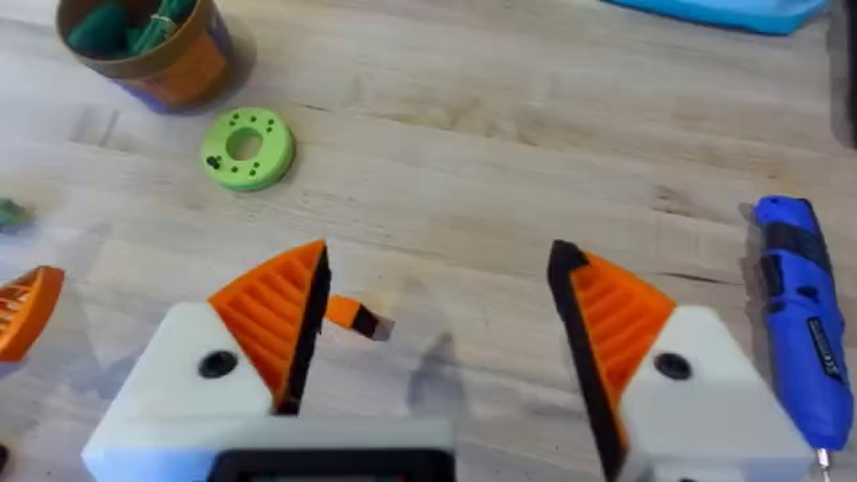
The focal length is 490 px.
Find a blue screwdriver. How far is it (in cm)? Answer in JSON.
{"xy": [804, 322], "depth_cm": 38.2}
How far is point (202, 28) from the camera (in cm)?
45.8
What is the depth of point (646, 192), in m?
0.47
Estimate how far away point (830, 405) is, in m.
0.36
